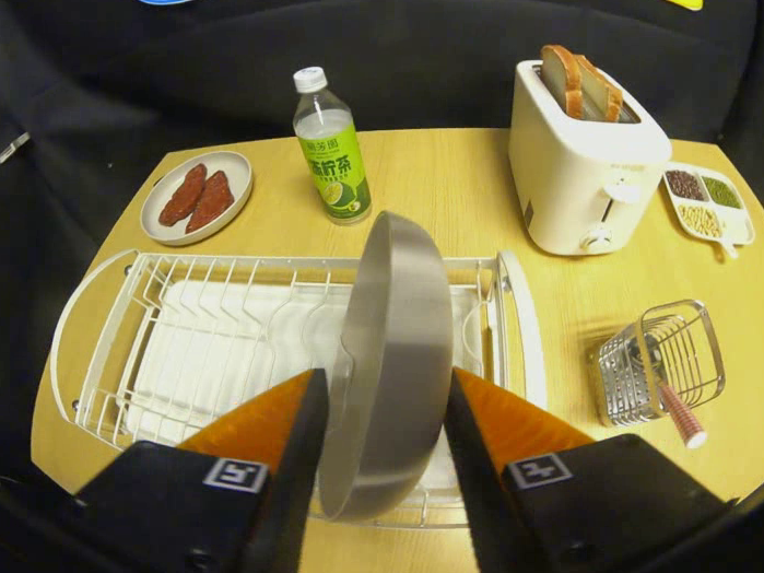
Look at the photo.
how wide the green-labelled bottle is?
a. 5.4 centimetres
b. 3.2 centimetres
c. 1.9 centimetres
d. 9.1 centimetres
a

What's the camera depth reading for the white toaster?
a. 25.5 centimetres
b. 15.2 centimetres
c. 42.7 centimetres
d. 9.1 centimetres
a

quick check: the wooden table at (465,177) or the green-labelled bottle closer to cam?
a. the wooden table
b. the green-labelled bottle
b

